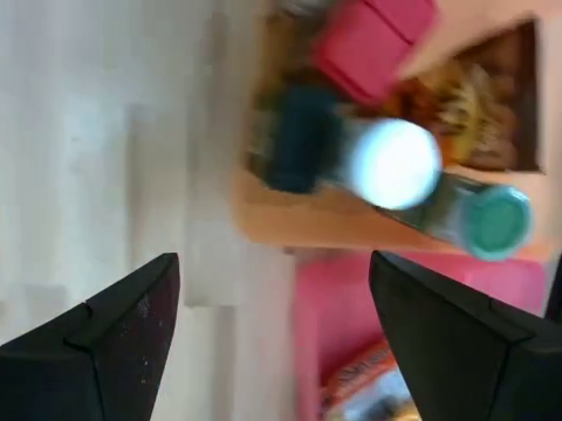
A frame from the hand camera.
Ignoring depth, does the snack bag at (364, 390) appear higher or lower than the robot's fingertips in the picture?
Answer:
Lower
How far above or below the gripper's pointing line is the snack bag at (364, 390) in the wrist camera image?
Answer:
19.2 centimeters down
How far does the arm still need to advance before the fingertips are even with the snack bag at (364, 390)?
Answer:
Approx. 14.0 centimeters
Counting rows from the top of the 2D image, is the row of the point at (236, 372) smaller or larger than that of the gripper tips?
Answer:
Larger
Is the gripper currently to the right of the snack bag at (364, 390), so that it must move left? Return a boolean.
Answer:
False
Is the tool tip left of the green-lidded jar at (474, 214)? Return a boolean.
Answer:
True
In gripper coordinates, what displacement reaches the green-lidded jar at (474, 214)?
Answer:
11.4 centimeters right / 2.1 centimeters down / 9.8 centimeters forward
